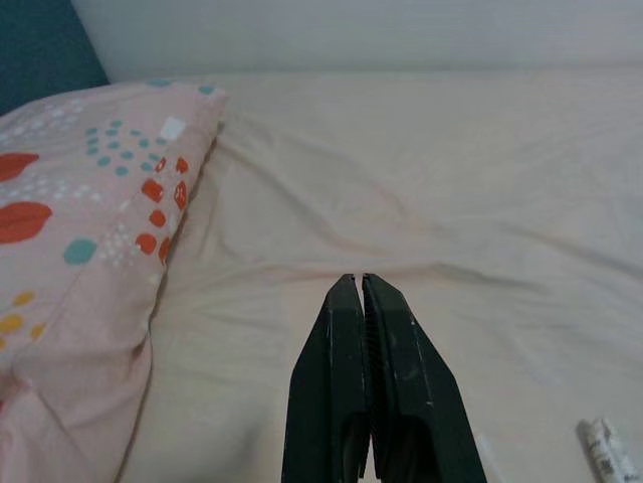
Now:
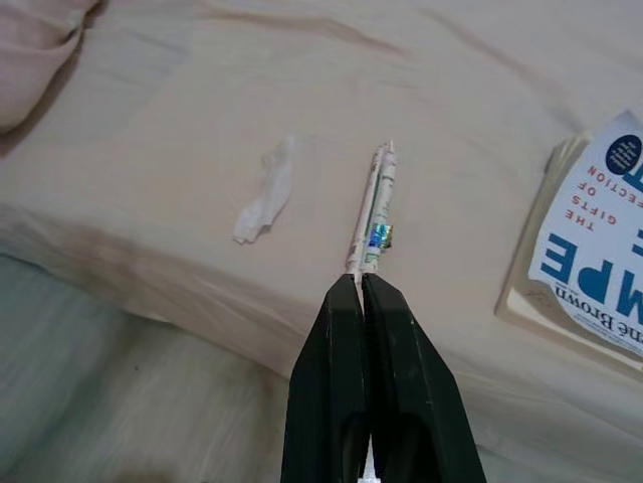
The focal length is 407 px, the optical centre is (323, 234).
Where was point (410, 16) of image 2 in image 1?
[425, 231]
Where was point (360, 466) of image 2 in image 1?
on the gripper
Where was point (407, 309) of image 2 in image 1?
on the gripper
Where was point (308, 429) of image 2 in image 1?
on the gripper
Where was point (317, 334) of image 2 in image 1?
on the gripper
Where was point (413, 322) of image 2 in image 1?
on the gripper
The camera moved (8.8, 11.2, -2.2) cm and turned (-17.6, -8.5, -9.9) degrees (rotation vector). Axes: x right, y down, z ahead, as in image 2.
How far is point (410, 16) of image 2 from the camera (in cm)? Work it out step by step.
Match in image 1: (425, 231)
Lens distortion: small
Without the rotation = (425, 231) rotated by (17.6, 8.5, 9.9) degrees = (509, 124)
Disparity in y = 124 - 16 = 108 px
Pixels from centre = 124 - 234 = -110 px
Depth = (focal length * move down - pixels from centre * move ahead) / disparity = (407 * 11.2 - (-110) * (-2.2)) / 108 = (4558.4 - 242) / 108 = 4316.4 / 108 = 40.0 cm
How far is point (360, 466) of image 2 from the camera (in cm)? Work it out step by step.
Match in image 1: it moves with the camera, so can't triangulate
Estimated depth: about 6.8 cm
